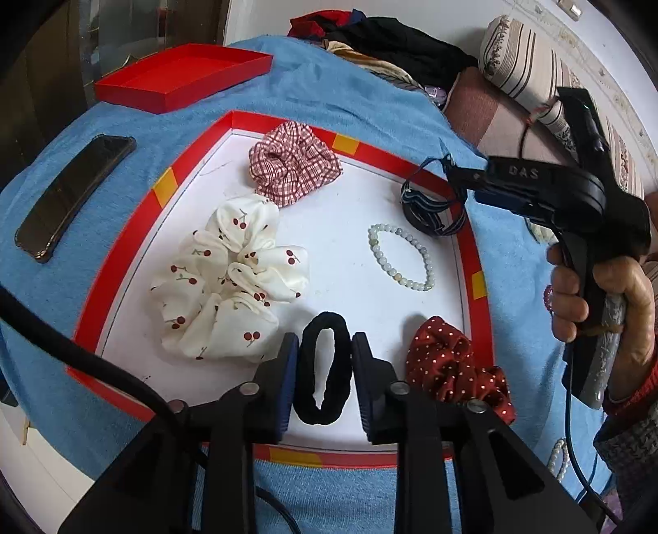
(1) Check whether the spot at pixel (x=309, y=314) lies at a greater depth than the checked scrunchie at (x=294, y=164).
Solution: No
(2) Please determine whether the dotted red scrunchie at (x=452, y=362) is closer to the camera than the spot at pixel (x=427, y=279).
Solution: Yes
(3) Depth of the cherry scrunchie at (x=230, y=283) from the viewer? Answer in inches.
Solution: That's 4.9in.
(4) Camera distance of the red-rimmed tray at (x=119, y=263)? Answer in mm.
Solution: I'd say 117mm.
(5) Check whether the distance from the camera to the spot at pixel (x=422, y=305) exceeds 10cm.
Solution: Yes
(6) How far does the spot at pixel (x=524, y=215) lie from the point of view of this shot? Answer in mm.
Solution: The spot at pixel (x=524, y=215) sits about 184mm away.
